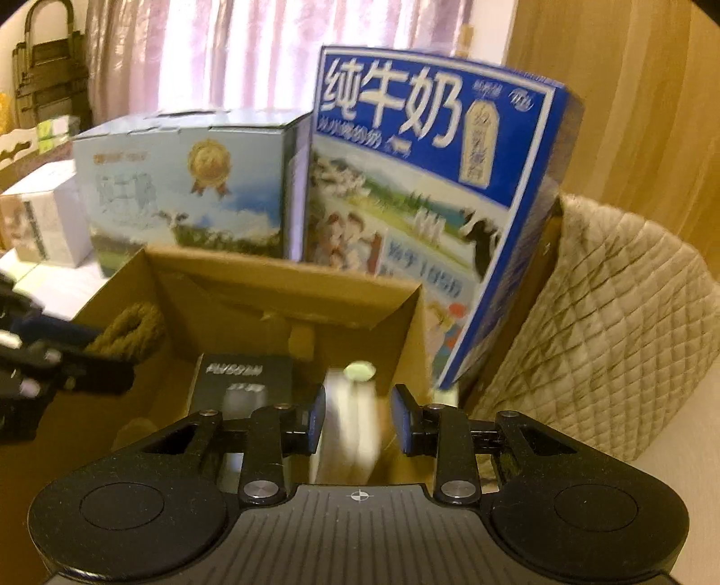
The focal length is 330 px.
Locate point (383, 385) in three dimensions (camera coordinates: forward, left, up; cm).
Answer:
(28.8, -2.1, -6.4)

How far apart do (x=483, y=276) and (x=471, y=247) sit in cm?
2.3

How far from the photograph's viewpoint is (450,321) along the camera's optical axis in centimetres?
27.4

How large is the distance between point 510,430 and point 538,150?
0.173 metres

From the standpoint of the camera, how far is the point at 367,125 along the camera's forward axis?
25.0 cm

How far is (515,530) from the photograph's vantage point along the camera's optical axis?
1.71 inches

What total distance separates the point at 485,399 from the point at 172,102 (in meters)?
1.551

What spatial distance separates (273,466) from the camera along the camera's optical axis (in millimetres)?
65

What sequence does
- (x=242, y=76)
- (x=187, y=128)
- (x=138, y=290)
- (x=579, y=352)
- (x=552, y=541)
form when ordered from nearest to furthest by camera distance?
(x=552, y=541) → (x=138, y=290) → (x=187, y=128) → (x=579, y=352) → (x=242, y=76)

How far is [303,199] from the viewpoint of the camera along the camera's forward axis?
1.130ft

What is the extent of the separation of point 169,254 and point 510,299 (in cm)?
29.8

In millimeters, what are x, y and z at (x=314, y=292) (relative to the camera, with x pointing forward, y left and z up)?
(223, 29, 13)

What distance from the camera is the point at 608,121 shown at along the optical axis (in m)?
0.245

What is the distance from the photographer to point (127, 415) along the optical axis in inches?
8.38

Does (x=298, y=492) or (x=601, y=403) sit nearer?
(x=298, y=492)

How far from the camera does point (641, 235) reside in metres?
0.274

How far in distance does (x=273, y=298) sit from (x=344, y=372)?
0.303ft

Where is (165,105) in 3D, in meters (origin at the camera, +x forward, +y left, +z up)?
(1.084, 0.840, 0.899)

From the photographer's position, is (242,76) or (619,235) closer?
(619,235)

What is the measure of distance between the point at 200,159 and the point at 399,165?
0.179 meters

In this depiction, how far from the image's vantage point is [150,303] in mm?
234

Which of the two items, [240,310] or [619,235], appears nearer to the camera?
[240,310]

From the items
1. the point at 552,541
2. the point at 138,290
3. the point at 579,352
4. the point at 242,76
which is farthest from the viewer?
the point at 242,76
